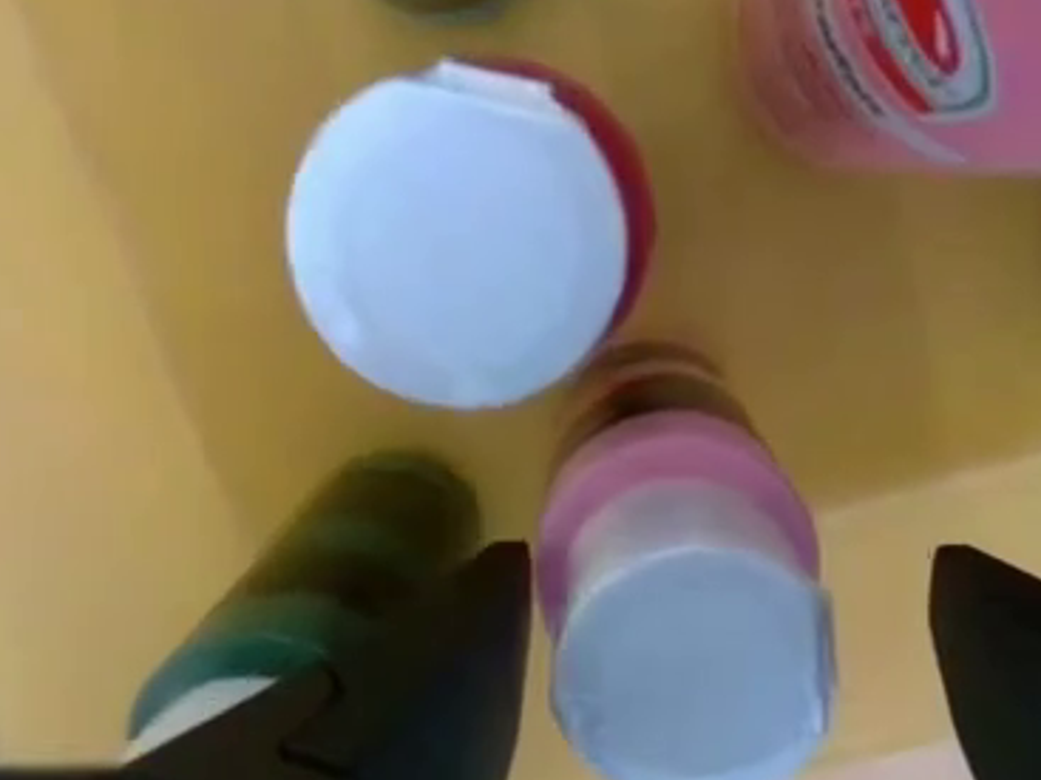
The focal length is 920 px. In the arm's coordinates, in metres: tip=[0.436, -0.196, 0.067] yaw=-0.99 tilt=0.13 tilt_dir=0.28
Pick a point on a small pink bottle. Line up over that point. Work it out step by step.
Small pink bottle: pixel (687, 631)
Where the gripper would land: (743, 582)
Gap right in the image ≈ -0.008 m
Gap up in the image ≈ 0.006 m (as if seen from straight overhead; perspective puts the point's pixel below the landing spot)
Image right, in the arm's axes = (cos(yaw), sin(yaw)) = (cos(-0.99), sin(-0.99)) = (0.549, -0.836)
Image up, in the arm's axes = (-sin(yaw), cos(yaw)) = (0.836, 0.549)
Move = gap right * image right + gap up * image up = -0.008 * (0.549, -0.836) + 0.006 * (0.836, 0.549) = (0.001, 0.010) m
Target = tip + move = (0.436, -0.196) + (0.001, 0.010) = (0.437, -0.186) m
Length of the move = sqrt(0.001^2 + 0.010^2) = 0.010 m
Lined up already (within 0.02 m)? 0.010 < 0.02, so yes
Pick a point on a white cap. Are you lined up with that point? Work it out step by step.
White cap: pixel (460, 231)
Where the gripper would land: (743, 582)
Gap right in the image ≈ -0.027 m
Gap up in the image ≈ 0.041 m
Image right, in the arm's axes = (cos(yaw), sin(yaw)) = (cos(-0.99), sin(-0.99)) = (0.549, -0.836)
Image up, in the arm's axes = (-sin(yaw), cos(yaw)) = (0.836, 0.549)
Move = gap right * image right + gap up * image up = -0.027 * (0.549, -0.836) + 0.041 * (0.836, 0.549) = (0.019, 0.045) m
Target = tip + move = (0.436, -0.196) + (0.019, 0.045) = (0.455, -0.151) m
Length of the move = sqrt(0.019^2 + 0.045^2) = 0.049 m
Lined up (within 0.02 m)? 0.049 >= 0.02, so no
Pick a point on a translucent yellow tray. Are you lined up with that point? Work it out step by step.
Translucent yellow tray: pixel (95, 350)
Where the gripper would land: (743, 582)
Gap right in the image ≈ -0.114 m
Gap up in the image ≈ 0.016 m
Image right, in the arm's axes = (cos(yaw), sin(yaw)) = (cos(-0.99), sin(-0.99)) = (0.549, -0.836)
Image up, in the arm's axes = (-sin(yaw), cos(yaw)) = (0.836, 0.549)
Move = gap right * image right + gap up * image up = -0.114 * (0.549, -0.836) + 0.016 * (0.836, 0.549) = (-0.049, 0.104) m
Target = tip + move = (0.436, -0.196) + (-0.049, 0.104) = (0.387, -0.092) m
Length of the move = sqrt((-0.049)^2 + 0.104^2) = 0.115 m
Lined up (within 0.02 m)? 0.115 >= 0.02, so no
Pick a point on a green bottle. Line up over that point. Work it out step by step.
Green bottle: pixel (304, 605)
Where the gripper would land: (743, 582)
Gap right in the image ≈ -0.055 m
Gap up in the image ≈ -0.007 m
Image right, in the arm's axes = (cos(yaw), sin(yaw)) = (cos(-0.99), sin(-0.99)) = (0.549, -0.836)
Image up, in the arm's axes = (-sin(yaw), cos(yaw)) = (0.836, 0.549)
Move = gap right * image right + gap up * image up = -0.055 * (0.549, -0.836) + (-0.007) * (0.836, 0.549) = (-0.036, 0.042) m
Target = tip + move = (0.436, -0.196) + (-0.036, 0.042) = (0.400, -0.154) m
Length of the move = sqrt((-0.036)^2 + 0.042^2) = 0.055 m
Lined up already (within 0.02 m)? 0.055 >= 0.02, so no
